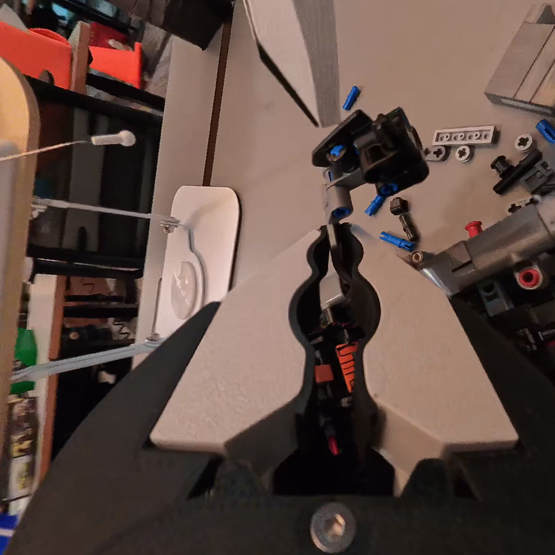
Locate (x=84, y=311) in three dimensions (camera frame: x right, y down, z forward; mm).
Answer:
(-850, 153, 1880)

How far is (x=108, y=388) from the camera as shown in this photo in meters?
2.134

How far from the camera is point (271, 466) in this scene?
76 mm

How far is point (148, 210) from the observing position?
126.1 cm

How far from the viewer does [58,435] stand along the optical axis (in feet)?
5.507

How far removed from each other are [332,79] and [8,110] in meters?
0.288

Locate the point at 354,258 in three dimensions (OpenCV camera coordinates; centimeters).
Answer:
(2.5, -0.6, 11.3)

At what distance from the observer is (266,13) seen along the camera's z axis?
3.08 inches

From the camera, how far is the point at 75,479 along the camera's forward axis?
6.5 centimetres

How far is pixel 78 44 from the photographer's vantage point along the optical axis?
138.9 cm

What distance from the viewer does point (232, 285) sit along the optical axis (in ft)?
1.187

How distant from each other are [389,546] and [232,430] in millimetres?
31

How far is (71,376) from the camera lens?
1925 mm

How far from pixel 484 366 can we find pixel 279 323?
0.151 ft

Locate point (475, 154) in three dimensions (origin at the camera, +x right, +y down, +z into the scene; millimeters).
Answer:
(98, -61, 169)

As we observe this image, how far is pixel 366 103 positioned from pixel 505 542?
238 mm
